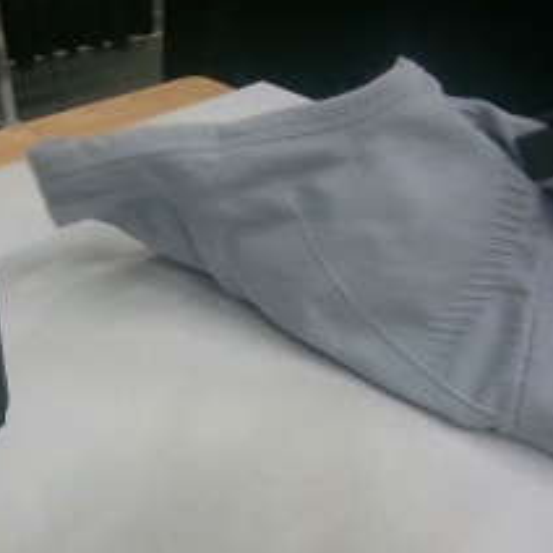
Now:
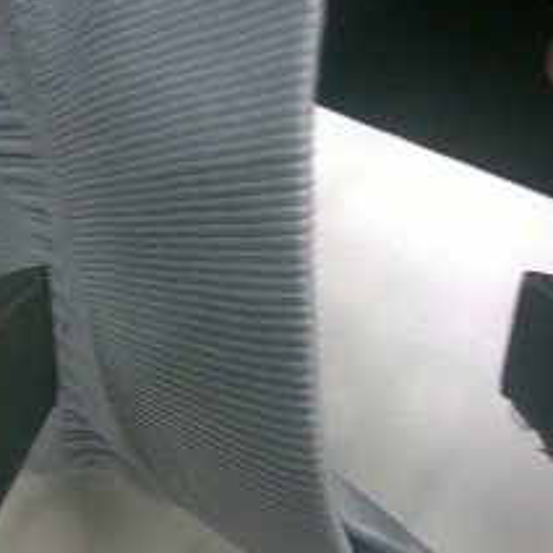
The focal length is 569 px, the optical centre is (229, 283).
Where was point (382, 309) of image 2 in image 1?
hidden
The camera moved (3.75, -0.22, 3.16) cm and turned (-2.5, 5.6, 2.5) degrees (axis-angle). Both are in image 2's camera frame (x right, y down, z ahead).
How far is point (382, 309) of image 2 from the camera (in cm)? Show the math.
Match in image 1: hidden, so can't triangulate
Depth: about 30.9 cm
